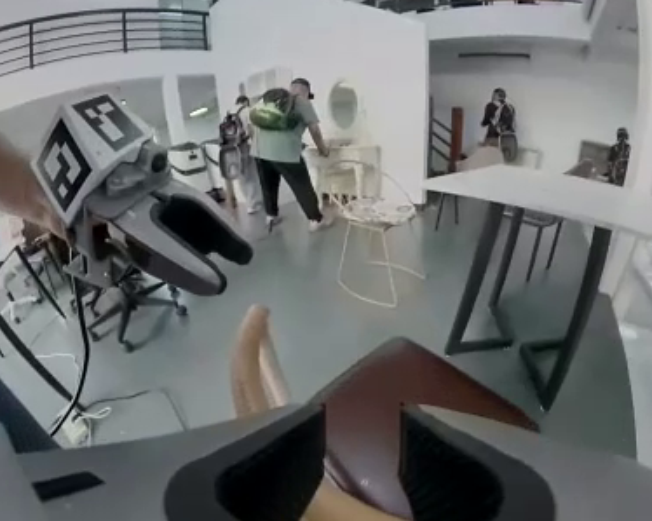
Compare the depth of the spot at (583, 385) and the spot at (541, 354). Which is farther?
the spot at (541, 354)
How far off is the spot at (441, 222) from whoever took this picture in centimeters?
241 cm
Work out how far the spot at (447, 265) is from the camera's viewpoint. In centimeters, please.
169 cm
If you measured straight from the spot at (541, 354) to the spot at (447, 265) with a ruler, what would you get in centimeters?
90 cm
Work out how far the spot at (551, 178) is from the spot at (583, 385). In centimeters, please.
86 cm
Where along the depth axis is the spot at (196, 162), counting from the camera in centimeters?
378 cm
